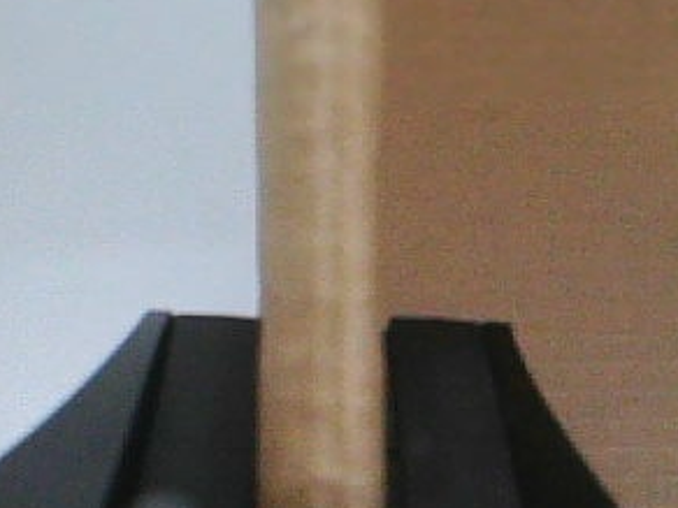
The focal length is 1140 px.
At what distance from the camera does pixel 342,235 appear in meters? Number only.
Answer:
0.083
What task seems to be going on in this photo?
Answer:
The gripper seems to be grasping, or lining up to grasp, a tan upright strip.
Relative to the camera, is the spot @ 628,184 nearer than pixel 333,325?
Answer:
No.
Do you think pixel 593,158 or pixel 117,414 is closer to the camera?
Answer:
pixel 117,414
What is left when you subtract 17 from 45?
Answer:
Subtracting 17 from 45 leaves 28.
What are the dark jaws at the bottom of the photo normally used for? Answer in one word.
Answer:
Gripping
how far between the spot @ 628,184 and pixel 572,267
Report lengths in meters. Number only.
Answer:
0.028
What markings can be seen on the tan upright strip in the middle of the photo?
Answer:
Faint lighter vertical streaks
